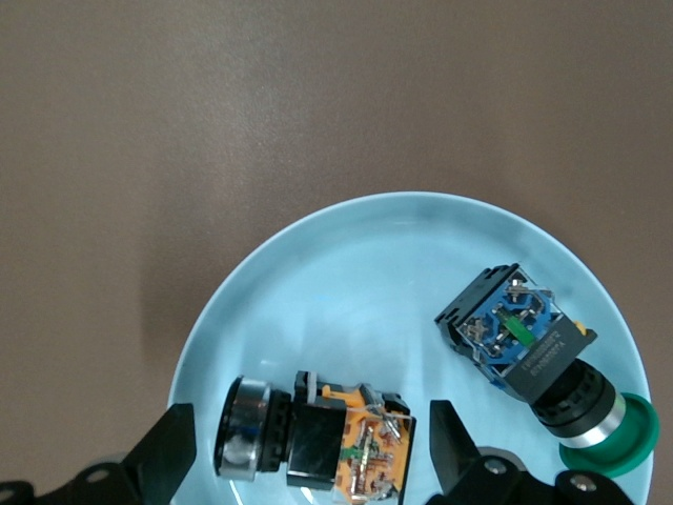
In the direction the gripper is pointing, how far off is the light blue plate at [340, 297] (centimeters)?
1.0 cm

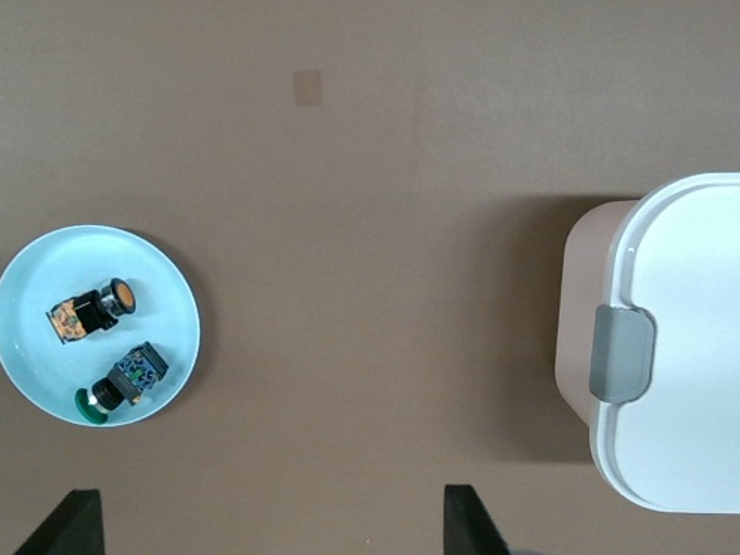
In the direction the gripper is pointing, how far off is the light blue plate at [72, 260] (centimeters)?
36.1 cm

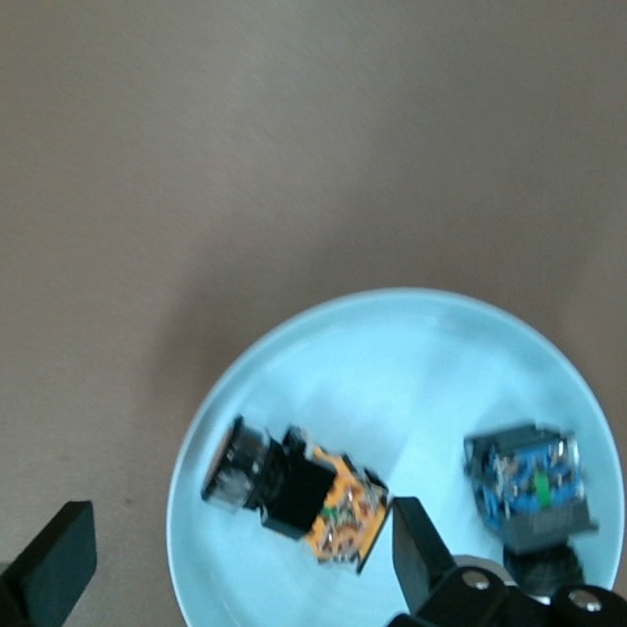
In the direction the gripper is pointing, how far off is the light blue plate at [388, 372] (centimeters)?
5.4 cm

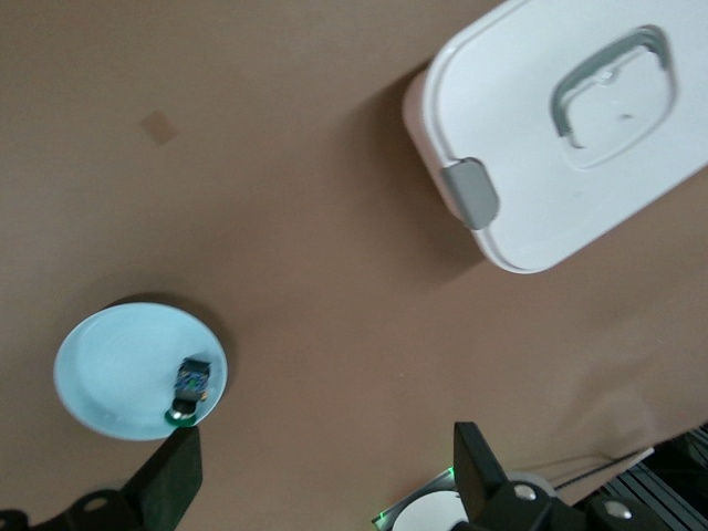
In the direction the gripper is pointing, how far off is the light blue plate at [116, 364] (centimeters)?
34.2 cm

